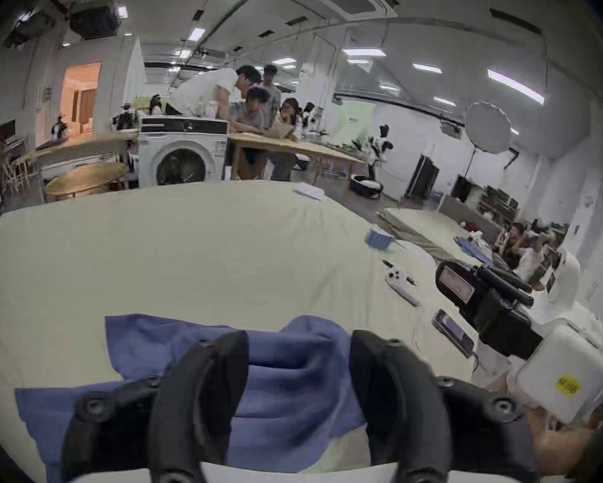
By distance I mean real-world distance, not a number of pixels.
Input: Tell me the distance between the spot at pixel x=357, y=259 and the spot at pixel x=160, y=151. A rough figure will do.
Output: approx. 123 centimetres
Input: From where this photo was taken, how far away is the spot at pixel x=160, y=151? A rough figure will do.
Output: approx. 94 centimetres
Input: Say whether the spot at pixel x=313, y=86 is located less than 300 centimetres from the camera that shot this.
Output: no
